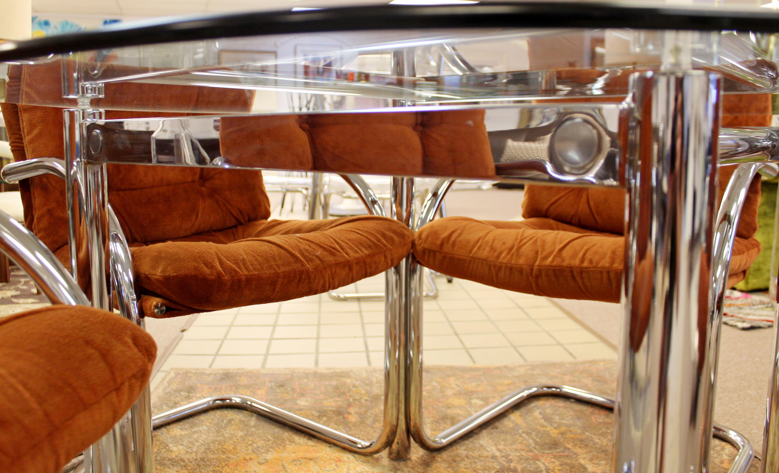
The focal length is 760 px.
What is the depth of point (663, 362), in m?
0.601
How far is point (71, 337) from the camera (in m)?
0.655
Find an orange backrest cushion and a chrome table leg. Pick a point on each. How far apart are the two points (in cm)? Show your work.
Orange backrest cushion: pixel (613, 199), depth: about 134.7 cm
Chrome table leg: pixel (403, 305), depth: about 121.7 cm
Offset across the image: about 41.4 cm
Depth offset = 134.7 - 121.7 = 13.0 cm
Distance = sqrt(offset across the image^2 + depth offset^2) = sqrt(41.4^2 + 13.0^2) = 43.4 cm
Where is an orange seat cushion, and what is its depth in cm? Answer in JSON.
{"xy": [540, 256], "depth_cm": 104.6}
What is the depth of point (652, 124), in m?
0.585
